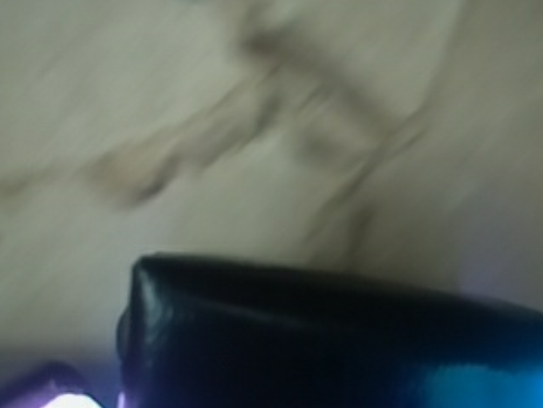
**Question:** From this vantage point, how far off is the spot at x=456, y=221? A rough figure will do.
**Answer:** 7 cm.

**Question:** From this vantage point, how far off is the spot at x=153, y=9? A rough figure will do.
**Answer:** 7 cm.

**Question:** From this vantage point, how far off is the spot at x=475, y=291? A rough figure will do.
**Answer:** 7 cm.

